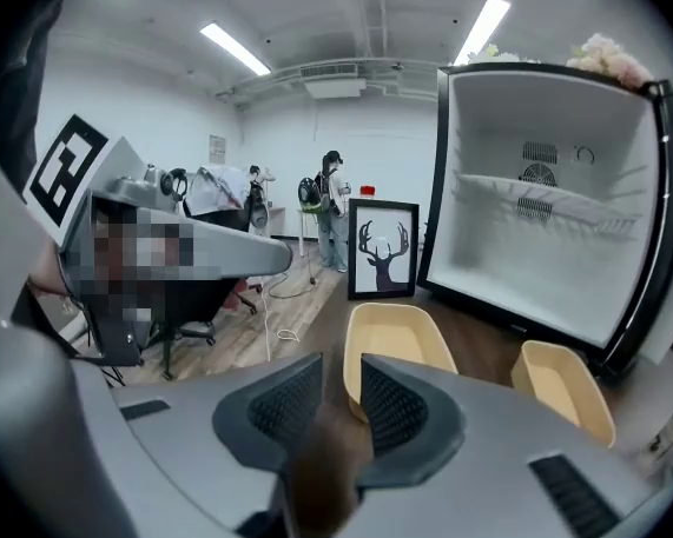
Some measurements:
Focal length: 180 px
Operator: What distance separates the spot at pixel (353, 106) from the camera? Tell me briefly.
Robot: Around 260 centimeters.
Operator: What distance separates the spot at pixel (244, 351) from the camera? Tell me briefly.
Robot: Around 110 centimeters.
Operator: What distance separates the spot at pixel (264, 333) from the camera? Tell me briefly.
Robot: Around 128 centimeters.
